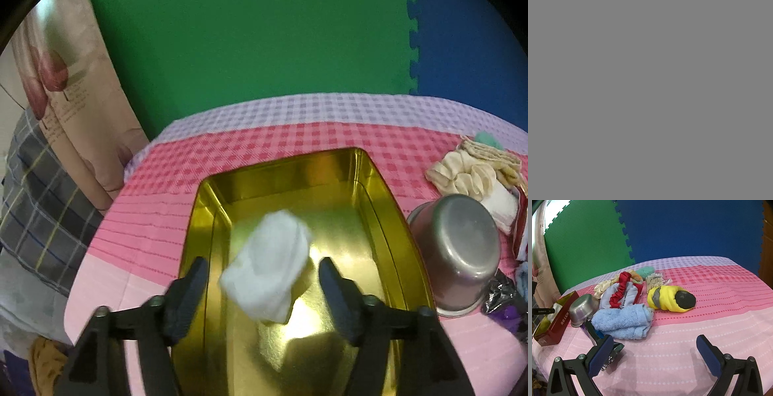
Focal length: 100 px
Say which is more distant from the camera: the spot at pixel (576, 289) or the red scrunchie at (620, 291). The spot at pixel (576, 289).
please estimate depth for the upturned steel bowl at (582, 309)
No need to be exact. 21 centimetres.
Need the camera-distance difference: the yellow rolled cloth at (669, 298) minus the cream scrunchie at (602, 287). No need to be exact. -11 centimetres.
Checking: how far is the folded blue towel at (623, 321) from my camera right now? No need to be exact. 14 centimetres.
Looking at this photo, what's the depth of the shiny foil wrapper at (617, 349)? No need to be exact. 12 centimetres.
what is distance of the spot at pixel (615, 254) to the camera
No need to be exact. 51 centimetres.
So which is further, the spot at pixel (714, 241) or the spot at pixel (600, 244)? The spot at pixel (600, 244).
